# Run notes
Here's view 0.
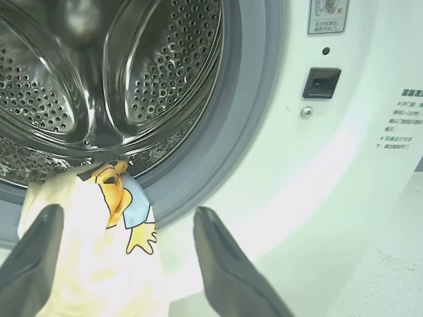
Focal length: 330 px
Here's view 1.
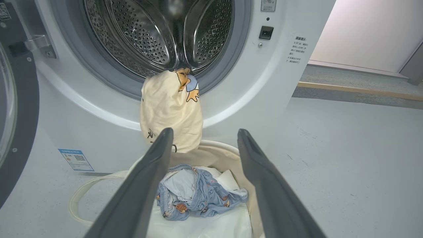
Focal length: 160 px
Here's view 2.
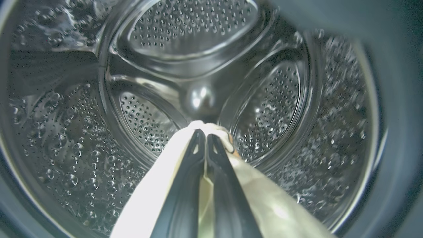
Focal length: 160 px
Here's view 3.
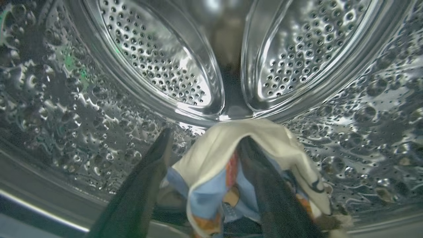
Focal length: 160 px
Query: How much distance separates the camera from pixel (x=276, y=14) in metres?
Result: 0.257 m
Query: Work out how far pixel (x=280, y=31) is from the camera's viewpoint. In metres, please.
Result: 0.276 m
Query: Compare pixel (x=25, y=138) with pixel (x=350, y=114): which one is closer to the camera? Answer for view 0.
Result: pixel (x=350, y=114)
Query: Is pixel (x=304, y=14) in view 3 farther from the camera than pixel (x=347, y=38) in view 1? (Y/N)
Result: N
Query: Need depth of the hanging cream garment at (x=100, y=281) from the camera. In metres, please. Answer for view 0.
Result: 0.254 m
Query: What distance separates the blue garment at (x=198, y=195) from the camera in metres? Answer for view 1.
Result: 0.347 m
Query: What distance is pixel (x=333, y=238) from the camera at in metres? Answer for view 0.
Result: 0.330 m
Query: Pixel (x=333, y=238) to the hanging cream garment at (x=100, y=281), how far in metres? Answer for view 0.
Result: 0.216 m
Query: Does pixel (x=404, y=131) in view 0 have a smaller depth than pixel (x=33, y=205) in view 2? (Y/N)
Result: N
